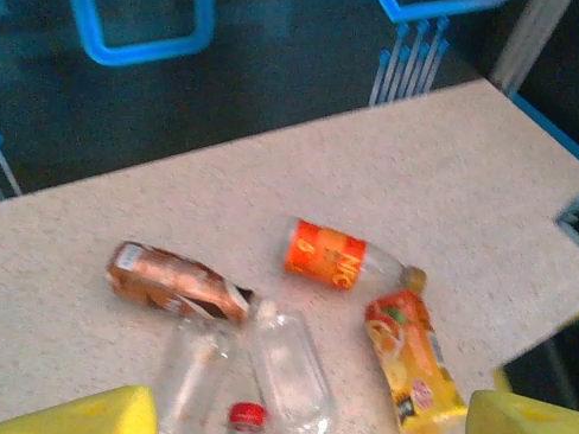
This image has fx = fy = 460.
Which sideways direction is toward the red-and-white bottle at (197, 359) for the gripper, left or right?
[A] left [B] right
[A] left
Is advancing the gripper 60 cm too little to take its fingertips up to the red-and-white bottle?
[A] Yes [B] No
[B] No
